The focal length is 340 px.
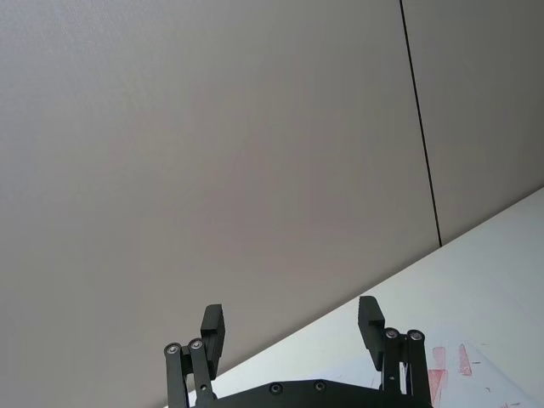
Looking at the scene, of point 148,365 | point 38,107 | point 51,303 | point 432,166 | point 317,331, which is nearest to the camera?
point 38,107

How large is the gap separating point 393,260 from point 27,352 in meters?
0.477

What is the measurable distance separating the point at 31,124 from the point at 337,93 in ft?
1.115

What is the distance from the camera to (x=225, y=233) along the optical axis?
1.318 feet

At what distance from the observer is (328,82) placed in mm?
425

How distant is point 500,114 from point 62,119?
2.080 ft

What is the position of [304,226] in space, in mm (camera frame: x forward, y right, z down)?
(445, 41, 37)

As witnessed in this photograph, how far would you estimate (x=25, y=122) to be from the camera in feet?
1.006

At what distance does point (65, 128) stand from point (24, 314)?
0.620 ft

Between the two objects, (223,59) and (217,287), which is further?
(217,287)

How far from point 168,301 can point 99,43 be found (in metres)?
0.280

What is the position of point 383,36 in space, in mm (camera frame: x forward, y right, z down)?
(446, 148, -218)

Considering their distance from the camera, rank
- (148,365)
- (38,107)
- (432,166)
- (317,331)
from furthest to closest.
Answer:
(432,166)
(317,331)
(148,365)
(38,107)

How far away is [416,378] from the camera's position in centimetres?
14.1

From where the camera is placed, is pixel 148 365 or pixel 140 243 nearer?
pixel 140 243

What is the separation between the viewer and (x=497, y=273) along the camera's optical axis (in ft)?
1.464

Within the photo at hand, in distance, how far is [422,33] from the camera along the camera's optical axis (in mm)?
468

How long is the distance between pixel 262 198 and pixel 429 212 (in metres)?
0.291

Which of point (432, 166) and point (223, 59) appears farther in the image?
point (432, 166)

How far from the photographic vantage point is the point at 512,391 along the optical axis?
290 mm

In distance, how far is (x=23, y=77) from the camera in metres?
0.301

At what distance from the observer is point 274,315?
44.7 cm

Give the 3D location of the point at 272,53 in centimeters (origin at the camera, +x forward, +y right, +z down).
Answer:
(39.0, -0.1, -17.0)
